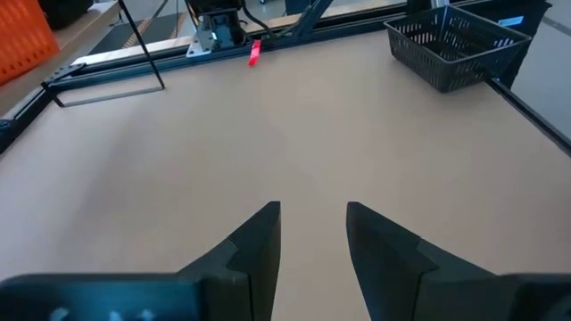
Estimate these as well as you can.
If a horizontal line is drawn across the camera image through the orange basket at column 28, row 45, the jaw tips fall below it.
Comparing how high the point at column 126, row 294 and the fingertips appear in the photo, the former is lower.
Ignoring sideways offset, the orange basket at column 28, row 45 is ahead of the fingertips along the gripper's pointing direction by 18.4 centimetres.
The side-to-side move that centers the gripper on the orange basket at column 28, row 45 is 24.7 centimetres left.
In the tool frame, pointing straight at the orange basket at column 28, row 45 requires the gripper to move up.
